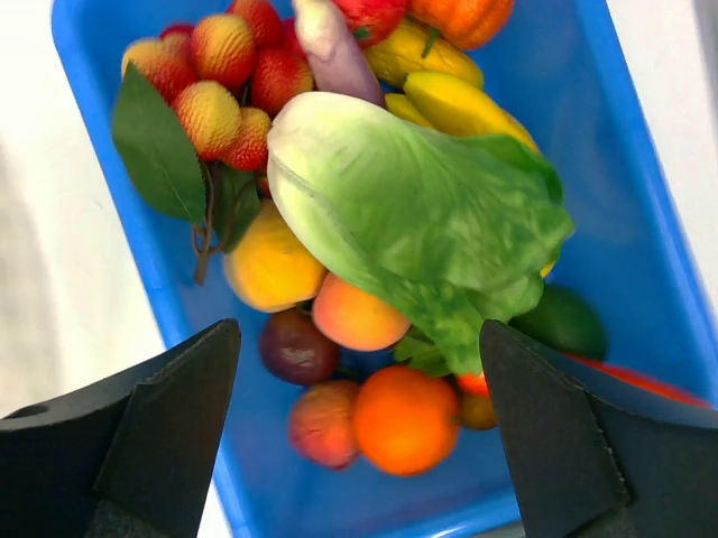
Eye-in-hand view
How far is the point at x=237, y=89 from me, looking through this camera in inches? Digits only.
10.0
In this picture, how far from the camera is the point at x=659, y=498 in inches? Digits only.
2.4
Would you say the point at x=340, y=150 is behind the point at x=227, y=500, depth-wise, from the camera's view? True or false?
False.
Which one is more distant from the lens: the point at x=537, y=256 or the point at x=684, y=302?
point at x=684, y=302
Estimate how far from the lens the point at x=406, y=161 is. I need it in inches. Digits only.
8.1
